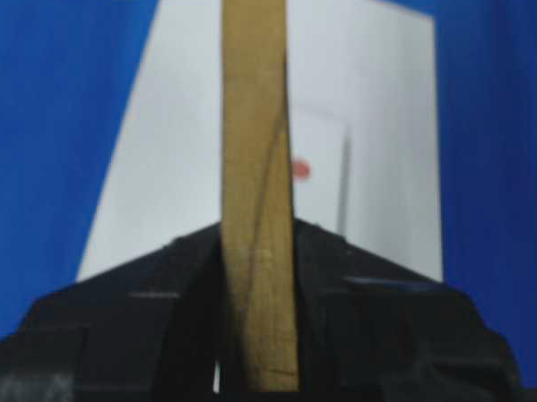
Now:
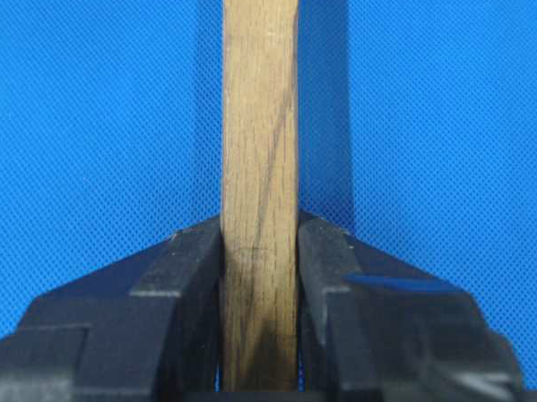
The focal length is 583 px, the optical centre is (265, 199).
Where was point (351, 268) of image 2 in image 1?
on the gripper
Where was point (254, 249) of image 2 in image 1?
moved
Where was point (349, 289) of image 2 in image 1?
on the gripper
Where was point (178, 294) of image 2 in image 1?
on the gripper
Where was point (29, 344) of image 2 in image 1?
on the gripper
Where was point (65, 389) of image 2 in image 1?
on the gripper
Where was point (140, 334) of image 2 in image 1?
on the gripper
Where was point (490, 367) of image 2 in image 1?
on the gripper
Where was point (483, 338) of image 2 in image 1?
on the gripper
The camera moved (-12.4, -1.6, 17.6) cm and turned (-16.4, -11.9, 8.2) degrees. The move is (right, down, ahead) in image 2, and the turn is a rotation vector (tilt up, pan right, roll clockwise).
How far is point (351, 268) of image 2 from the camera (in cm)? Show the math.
Same point in image 1: it moves with the camera, so can't triangulate
Depth ≈ 10.6 cm
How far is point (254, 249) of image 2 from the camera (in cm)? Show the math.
Same point in image 1: it moved, so can't triangulate
Depth ≈ 12.6 cm
